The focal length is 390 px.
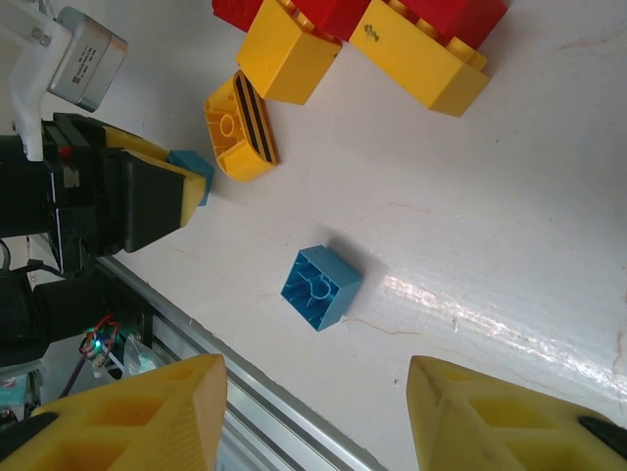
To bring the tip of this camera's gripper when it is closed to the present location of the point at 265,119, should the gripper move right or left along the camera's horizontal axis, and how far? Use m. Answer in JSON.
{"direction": "left", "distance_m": 0.030}

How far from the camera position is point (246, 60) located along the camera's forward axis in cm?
19.9

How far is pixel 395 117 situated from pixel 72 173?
0.166m

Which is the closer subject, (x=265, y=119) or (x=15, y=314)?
(x=265, y=119)

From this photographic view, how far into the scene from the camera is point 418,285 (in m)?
0.187

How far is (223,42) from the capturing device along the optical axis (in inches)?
10.09

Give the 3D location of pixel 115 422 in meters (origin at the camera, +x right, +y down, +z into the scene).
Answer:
(-0.036, 0.034, 0.070)

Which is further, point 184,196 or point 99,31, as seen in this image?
point 184,196

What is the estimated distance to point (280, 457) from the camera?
27.7cm

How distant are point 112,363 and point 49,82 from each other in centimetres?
34.2

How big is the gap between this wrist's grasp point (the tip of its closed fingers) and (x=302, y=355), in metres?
0.160

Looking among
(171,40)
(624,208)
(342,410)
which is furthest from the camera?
(171,40)

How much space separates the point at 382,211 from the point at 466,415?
0.452 ft

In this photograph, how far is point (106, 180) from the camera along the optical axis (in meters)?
0.212

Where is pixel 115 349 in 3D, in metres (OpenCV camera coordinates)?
(-0.223, 0.129, 0.433)

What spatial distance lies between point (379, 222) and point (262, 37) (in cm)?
10.9

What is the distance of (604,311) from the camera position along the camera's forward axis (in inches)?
5.50

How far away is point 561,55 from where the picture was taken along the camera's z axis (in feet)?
0.452

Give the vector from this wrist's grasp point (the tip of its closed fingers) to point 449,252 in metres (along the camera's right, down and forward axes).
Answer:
(0.061, -0.026, 0.081)

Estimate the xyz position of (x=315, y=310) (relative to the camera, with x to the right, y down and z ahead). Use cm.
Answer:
(0.2, 4.1, 21.1)

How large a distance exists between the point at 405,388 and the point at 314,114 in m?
0.155

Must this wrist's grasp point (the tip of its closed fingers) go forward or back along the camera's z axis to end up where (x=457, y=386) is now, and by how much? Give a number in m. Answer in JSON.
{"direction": "back", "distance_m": 0.020}

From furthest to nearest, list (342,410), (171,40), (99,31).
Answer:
(171,40)
(342,410)
(99,31)

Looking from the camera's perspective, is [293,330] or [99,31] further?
[293,330]

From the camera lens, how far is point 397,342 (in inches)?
7.86

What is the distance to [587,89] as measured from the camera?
0.134 metres

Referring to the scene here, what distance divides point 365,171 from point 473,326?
0.296 feet
